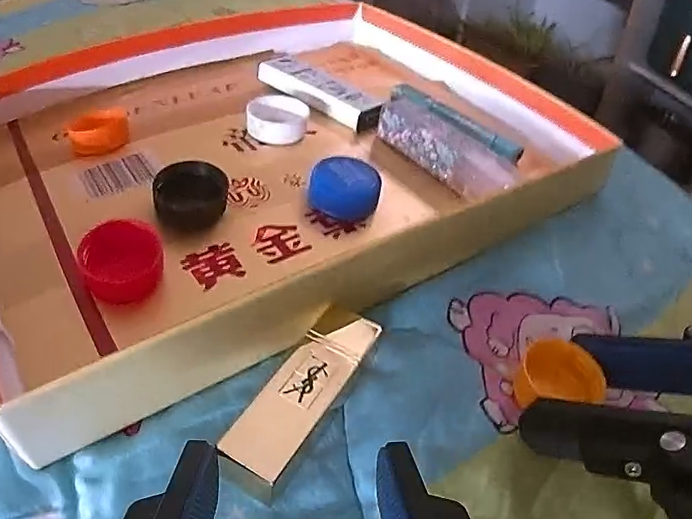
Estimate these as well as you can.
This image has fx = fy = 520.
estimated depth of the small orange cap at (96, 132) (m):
0.213
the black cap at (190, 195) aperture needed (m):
0.029
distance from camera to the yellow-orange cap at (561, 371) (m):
0.153
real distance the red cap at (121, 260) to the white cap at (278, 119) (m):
0.118
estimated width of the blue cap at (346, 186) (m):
0.029
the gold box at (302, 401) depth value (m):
0.136
